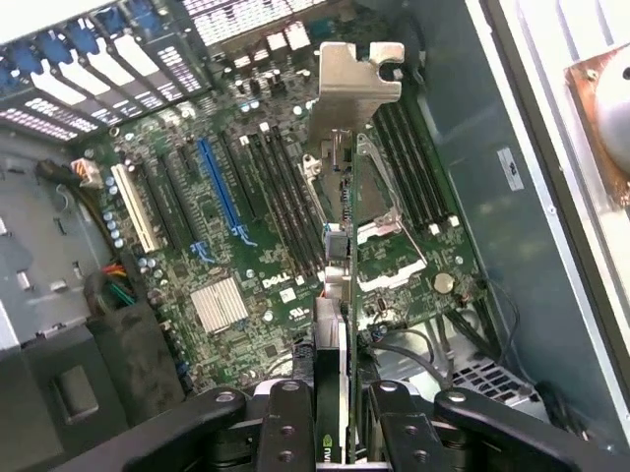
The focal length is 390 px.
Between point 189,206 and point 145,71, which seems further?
point 189,206

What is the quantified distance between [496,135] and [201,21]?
23.4 centimetres

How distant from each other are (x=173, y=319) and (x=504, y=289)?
12.26 inches

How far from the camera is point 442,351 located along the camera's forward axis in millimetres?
400

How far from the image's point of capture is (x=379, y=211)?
375mm

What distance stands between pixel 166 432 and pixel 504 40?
26.0 centimetres

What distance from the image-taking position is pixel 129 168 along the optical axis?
35.9 centimetres

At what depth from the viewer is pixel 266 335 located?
0.377 m

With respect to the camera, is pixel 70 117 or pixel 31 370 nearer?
pixel 31 370

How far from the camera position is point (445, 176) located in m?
0.377

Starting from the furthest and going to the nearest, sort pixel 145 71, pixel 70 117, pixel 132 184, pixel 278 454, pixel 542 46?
1. pixel 542 46
2. pixel 132 184
3. pixel 70 117
4. pixel 145 71
5. pixel 278 454

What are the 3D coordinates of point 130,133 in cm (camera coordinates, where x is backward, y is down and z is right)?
(-36.9, -10.3, -17.6)

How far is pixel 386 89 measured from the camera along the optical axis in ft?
0.377

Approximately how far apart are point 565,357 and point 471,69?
0.715 feet

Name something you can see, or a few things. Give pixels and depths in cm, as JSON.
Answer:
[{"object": "motherboard", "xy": [226, 226], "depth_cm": 37.3}]

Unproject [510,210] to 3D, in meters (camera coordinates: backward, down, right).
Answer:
(-0.282, -0.022, 0.144)

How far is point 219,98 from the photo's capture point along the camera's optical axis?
0.371 metres

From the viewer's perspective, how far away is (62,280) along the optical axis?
0.953 feet
